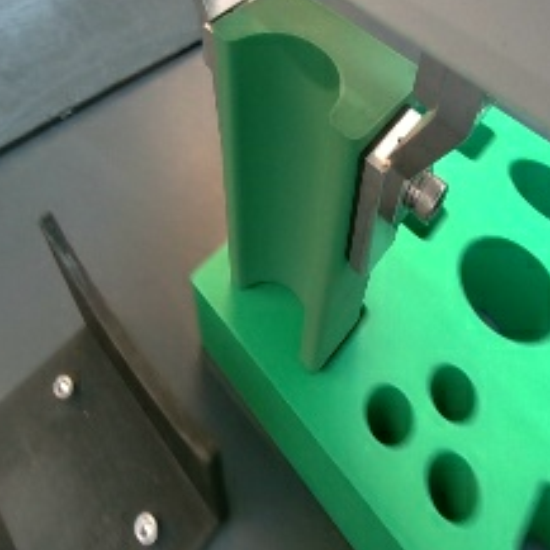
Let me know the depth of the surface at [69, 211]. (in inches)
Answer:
11.3
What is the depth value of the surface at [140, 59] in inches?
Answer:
14.5
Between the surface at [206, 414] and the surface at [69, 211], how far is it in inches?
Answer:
6.3
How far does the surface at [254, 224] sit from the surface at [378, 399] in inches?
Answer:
3.3
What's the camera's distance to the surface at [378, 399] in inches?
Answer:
7.3
